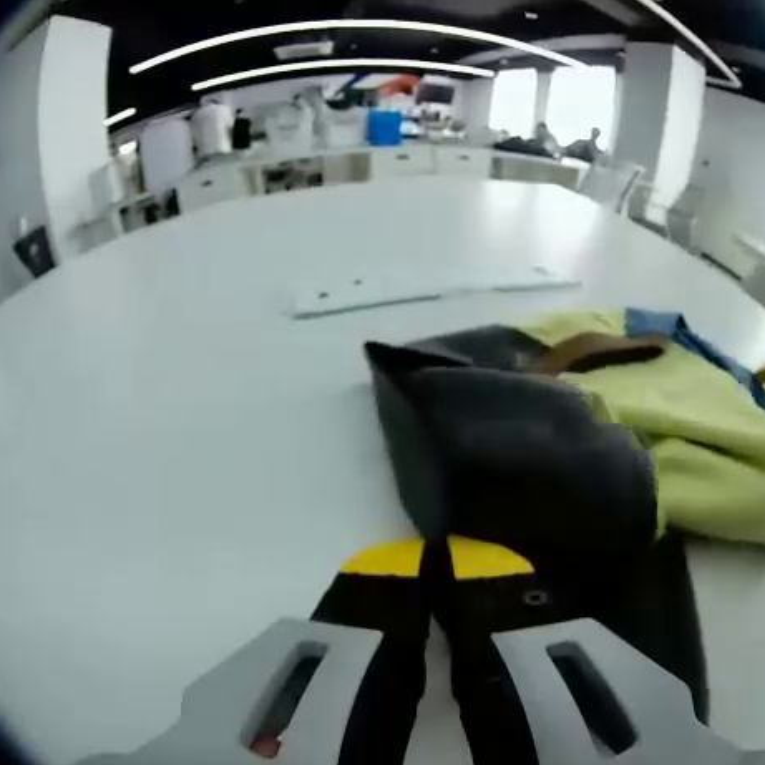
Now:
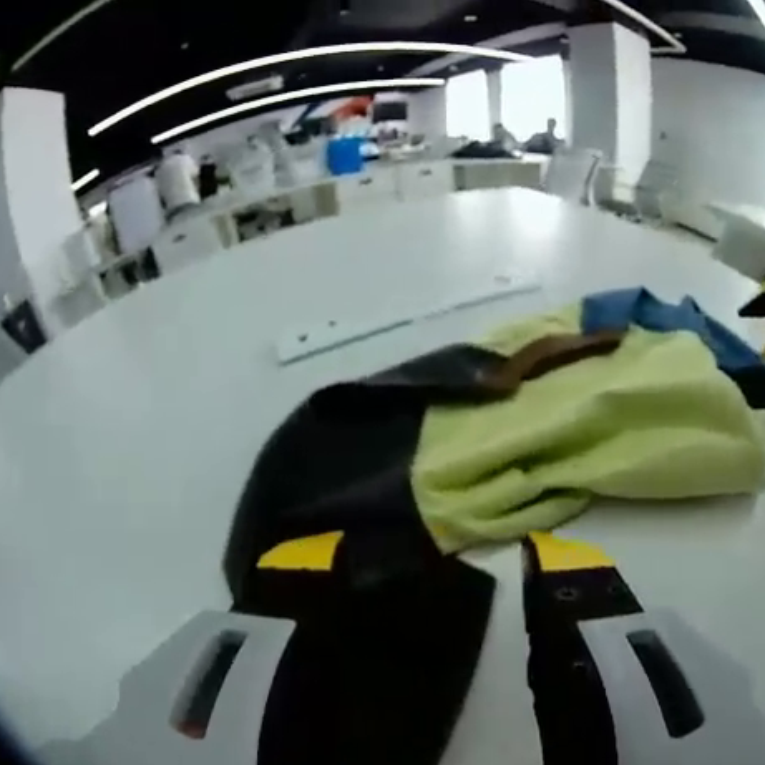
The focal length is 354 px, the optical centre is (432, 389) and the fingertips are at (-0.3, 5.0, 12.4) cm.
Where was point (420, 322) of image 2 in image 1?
[448, 299]
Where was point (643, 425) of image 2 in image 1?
[690, 444]
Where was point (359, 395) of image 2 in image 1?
[402, 361]
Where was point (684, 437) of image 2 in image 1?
[735, 470]
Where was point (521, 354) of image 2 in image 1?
[564, 346]
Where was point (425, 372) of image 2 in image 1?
[464, 348]
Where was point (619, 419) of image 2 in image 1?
[669, 432]
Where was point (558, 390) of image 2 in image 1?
[607, 389]
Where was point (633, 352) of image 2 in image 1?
[670, 366]
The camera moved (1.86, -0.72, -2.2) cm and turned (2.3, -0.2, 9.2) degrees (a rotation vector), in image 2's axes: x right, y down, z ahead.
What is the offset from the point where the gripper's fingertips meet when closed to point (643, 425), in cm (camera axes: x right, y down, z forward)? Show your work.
Match in image 1: (690, 444)
Lens distortion: too large to triangulate
Depth by eye ~ 16.0 cm
Right of the camera ~ 11.0 cm
Down from the camera ~ 1.9 cm
From the fingertips = (right, down, depth) - fingertips = (11.0, 1.9, 16.0) - (-0.3, 5.0, 12.4) = (11.3, -3.1, 3.6) cm
Would the fingertips close on that exact spot? no
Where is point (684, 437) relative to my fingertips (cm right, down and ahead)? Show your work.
Match in image 1: (735, 470)
Lens distortion: too large to triangulate
Depth by eye ~ 14.6 cm
Right of the camera ~ 12.9 cm
Down from the camera ~ 2.5 cm
From the fingertips = (right, down, depth) - fingertips = (12.9, 2.5, 14.6) - (-0.3, 5.0, 12.4) = (13.2, -2.5, 2.2) cm
Would the fingertips close on that exact spot? no
